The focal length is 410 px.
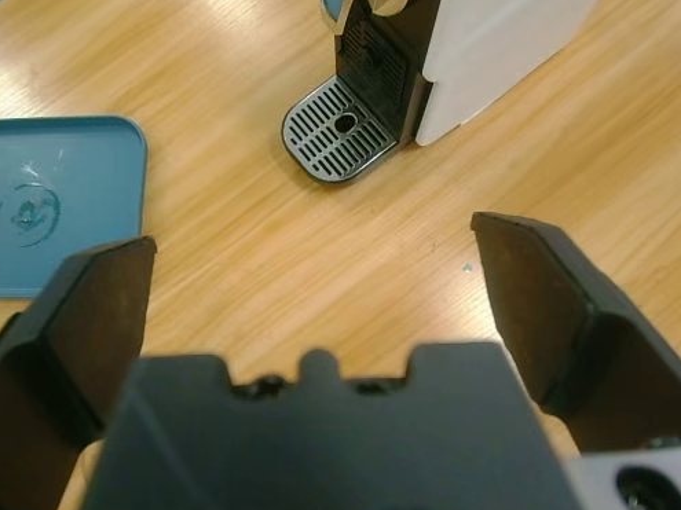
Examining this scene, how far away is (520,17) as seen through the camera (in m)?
0.265

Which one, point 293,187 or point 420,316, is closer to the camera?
point 420,316

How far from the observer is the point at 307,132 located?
34.7 centimetres

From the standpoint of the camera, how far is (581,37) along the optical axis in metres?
0.394

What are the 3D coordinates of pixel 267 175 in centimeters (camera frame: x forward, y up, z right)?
(36.7, 7.2, -6.6)

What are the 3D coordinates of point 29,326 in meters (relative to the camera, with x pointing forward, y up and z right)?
(0.070, -0.013, -0.056)

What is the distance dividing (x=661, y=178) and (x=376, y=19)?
0.927 feet

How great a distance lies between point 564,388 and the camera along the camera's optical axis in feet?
0.278

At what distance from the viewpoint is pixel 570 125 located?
0.374 metres

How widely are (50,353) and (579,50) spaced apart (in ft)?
1.533

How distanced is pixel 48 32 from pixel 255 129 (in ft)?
0.816

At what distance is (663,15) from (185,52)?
0.457 metres

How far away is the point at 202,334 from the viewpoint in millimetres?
335

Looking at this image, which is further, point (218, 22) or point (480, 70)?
point (218, 22)

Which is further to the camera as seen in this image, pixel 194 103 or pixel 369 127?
pixel 194 103

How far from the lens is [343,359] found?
33.0 centimetres

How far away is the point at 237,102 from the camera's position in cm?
38.3

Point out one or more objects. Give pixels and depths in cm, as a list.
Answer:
- blue tray (18, 201): 36.0 cm
- slotted drip grate (340, 135): 34.7 cm
